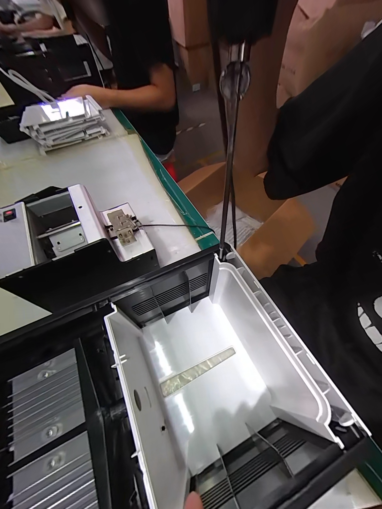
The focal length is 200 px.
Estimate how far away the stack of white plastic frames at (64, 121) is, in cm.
61.8
